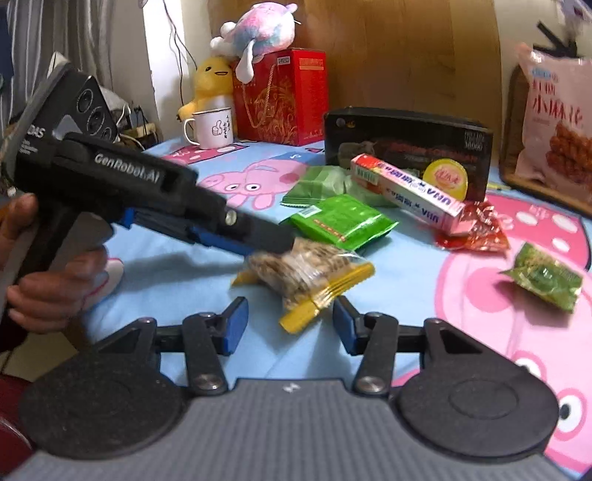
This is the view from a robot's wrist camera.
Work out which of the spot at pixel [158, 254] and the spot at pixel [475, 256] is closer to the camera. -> Should be the spot at pixel [475, 256].
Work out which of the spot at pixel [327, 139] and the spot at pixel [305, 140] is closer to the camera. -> Should be the spot at pixel [327, 139].
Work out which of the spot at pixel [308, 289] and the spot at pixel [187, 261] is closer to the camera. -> Should be the spot at pixel [308, 289].
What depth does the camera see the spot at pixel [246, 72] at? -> That's 18.3 inches.
